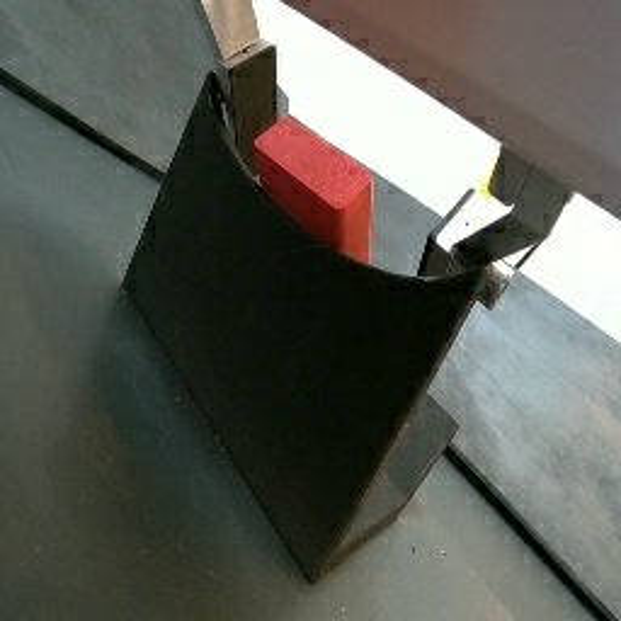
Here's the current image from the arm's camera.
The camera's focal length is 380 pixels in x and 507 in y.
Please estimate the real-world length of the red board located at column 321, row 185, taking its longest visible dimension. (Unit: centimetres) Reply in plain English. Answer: The span of the red board located at column 321, row 185 along its longest direction is 4.4 centimetres.
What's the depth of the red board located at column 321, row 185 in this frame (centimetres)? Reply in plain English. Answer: The red board located at column 321, row 185 appears at a camera distance of 11.1 centimetres.
